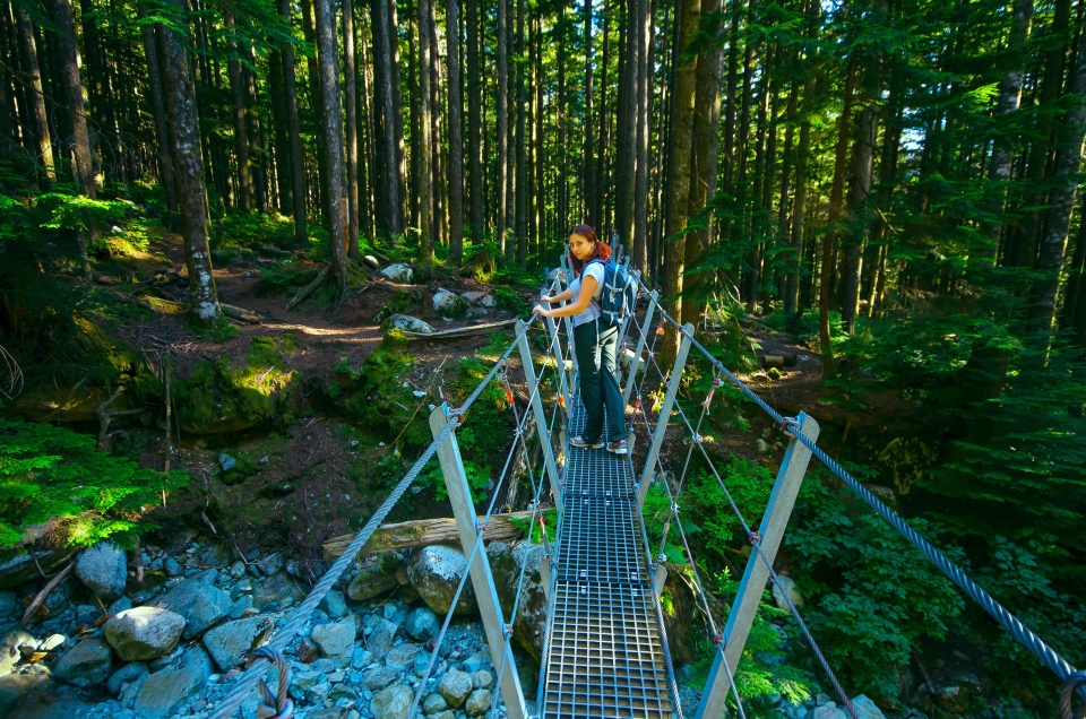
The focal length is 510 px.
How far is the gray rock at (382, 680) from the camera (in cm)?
452.9
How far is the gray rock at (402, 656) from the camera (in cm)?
478.9
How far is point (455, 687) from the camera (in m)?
4.359
